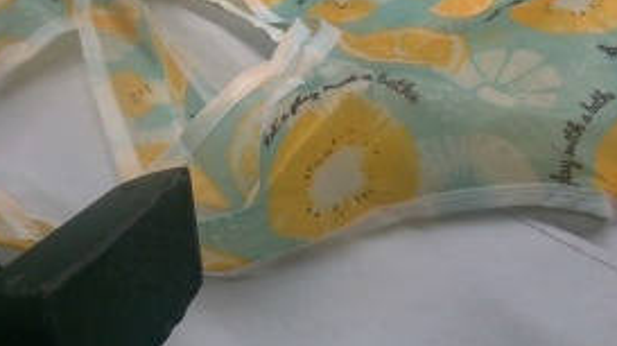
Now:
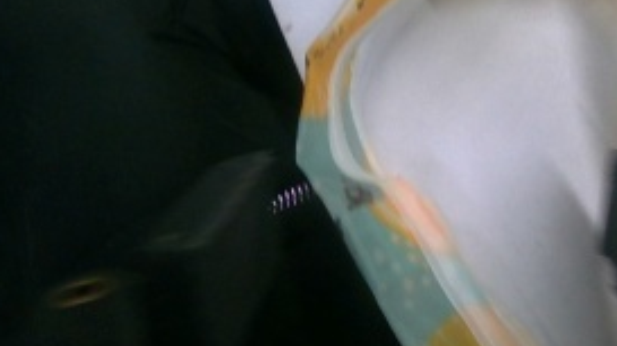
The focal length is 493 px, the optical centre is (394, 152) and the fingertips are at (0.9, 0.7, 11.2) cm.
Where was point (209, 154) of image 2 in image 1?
out of view
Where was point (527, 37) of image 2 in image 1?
[63, 91]
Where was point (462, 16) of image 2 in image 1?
[23, 96]
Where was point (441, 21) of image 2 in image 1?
[10, 103]
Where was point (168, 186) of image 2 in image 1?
out of view
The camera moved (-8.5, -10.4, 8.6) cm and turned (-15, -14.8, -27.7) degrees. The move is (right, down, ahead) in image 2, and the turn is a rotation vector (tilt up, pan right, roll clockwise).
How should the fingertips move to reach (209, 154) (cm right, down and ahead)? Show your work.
Match in image 1: out of view, so can't triangulate
Depth by eye ≈ 16.3 cm
Right of the camera = (x − centre x) × depth / focal length = (209 − 394) × 16.3 / 493 = -6.1 cm
Down from the camera = (y − centre y) × depth / focal length = (154 − 152) × 16.3 / 493 = 0.1 cm
Offset = (right, down, depth) − fingertips = (-6.1, 0.1, 16.3) − (0.9, 0.7, 11.2) = (-7.0, -0.6, 5.1) cm
If I closed now, would that point be between the fingertips? no
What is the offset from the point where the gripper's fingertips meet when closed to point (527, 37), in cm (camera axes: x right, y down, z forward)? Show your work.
Match in image 1: (63, 91)
Lens distortion: small
Corrected for the turn = (63, 91) rotated by (15, 14.8, 27.7) degrees = (289, -147)
Disparity in x = 289 − 527 = -238 px
Pixels from centre = 289 − 394 = -105 px
Depth = (focal length × move right − pixels from centre × move ahead) / disparity = (493 × (-8.5) − (-105) × 8.6) / (-238) = (-4190.5 − (-903)) / (-238) = -3287.5 / (-238) = 13.8 cm
Right of the camera = (x − centre x) × depth / focal length = (527 − 394) × 13.8 / 493 = 3.7 cm
Down from the camera = (y − centre y) × depth / focal length = (37 − 152) × 13.8 / 493 = -3.2 cm
Offset = (right, down, depth) − fingertips = (3.7, -3.2, 13.8) − (0.9, 0.7, 11.2) = (2.8, -3.9, 2.6) cm
If I closed now, would that point be between the fingertips? no
